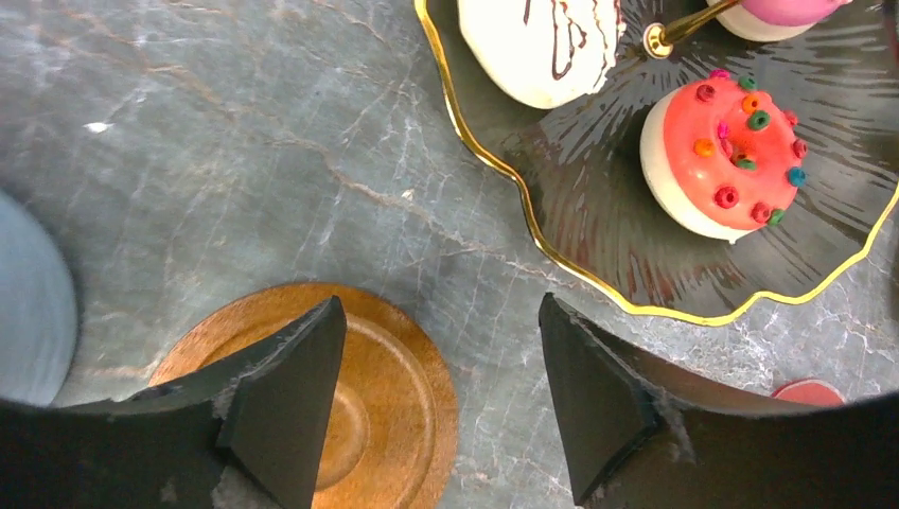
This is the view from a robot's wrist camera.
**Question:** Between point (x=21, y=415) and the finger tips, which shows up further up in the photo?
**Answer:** The finger tips are further up in the photo.

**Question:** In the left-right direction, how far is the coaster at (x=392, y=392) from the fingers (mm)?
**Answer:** About 19 millimeters to the left, I think.

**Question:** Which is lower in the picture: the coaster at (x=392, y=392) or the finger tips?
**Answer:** The coaster at (x=392, y=392) is lower in the picture.

